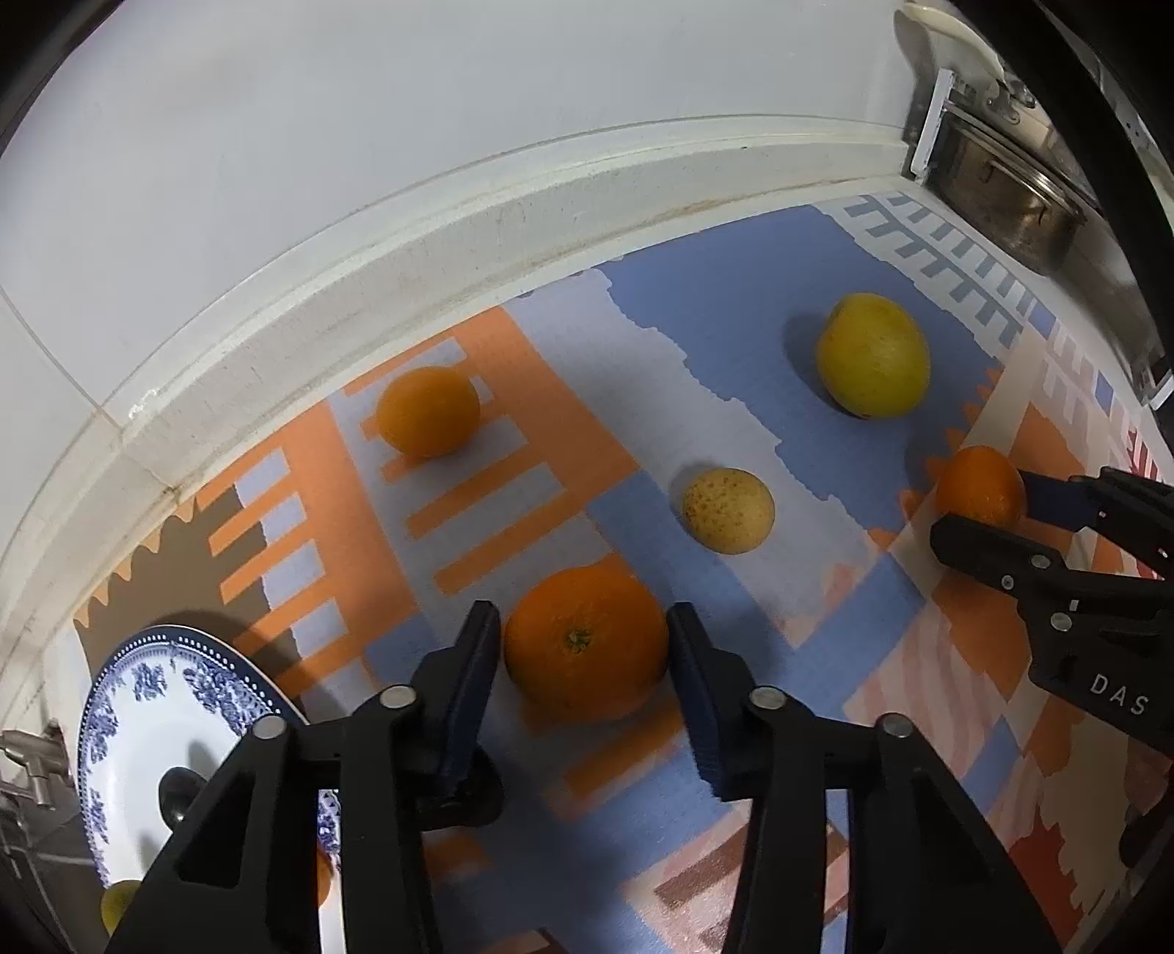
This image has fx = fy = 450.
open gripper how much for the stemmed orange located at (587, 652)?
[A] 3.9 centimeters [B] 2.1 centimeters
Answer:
A
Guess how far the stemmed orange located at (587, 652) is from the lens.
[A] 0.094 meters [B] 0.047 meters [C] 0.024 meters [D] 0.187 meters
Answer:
A
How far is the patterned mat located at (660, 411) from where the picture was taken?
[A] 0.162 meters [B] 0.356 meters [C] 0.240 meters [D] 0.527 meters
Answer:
A
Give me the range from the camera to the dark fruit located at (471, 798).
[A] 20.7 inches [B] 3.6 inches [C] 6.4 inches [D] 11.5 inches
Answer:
B
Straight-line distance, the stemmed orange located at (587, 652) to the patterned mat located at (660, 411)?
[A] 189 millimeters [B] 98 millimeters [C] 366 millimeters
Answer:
B
